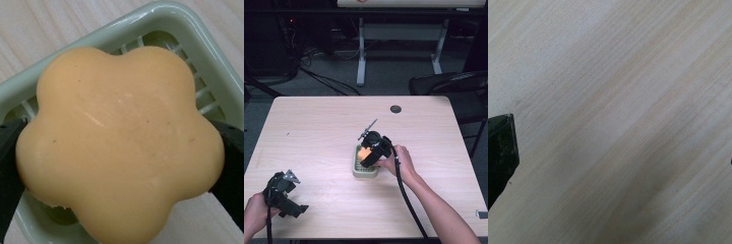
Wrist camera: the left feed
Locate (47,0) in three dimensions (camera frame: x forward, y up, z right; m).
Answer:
(0.157, 0.076, -0.047)

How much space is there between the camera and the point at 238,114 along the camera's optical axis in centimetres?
13.2

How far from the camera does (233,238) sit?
15.3cm

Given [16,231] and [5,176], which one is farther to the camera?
[16,231]

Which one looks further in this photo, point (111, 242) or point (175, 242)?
point (175, 242)

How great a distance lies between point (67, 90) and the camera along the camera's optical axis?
70mm

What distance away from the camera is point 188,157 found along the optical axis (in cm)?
7.3

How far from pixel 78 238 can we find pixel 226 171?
0.225ft

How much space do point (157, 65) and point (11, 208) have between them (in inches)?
2.34

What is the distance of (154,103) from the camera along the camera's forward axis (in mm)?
73

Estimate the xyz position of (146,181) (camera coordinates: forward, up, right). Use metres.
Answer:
(0.069, -0.015, 0.006)

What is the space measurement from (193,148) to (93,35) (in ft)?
0.252

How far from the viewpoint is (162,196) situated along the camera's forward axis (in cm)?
7.0

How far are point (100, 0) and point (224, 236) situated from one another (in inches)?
6.16

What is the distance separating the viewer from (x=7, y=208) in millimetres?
70

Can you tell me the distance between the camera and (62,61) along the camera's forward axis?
7.4cm

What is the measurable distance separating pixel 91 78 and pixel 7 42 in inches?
4.17

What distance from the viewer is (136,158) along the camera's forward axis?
0.070 metres

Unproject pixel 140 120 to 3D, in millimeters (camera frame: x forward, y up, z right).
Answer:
(71, 0, 5)

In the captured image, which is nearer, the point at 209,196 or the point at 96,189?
the point at 96,189

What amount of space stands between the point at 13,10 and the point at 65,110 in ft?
0.391
